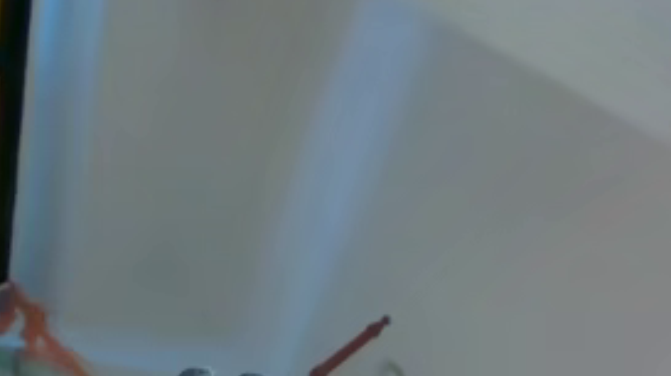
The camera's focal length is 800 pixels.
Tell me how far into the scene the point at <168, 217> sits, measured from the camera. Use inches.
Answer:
Depth: 101.0 in.
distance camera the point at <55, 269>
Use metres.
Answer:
Close to 3.138 m.
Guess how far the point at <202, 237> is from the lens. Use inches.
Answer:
98.4 in from the camera.
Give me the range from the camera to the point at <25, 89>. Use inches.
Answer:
Its depth is about 109.3 in.
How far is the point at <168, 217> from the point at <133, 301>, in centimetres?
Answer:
Approximately 47.0 cm.
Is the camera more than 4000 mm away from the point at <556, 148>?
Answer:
No.
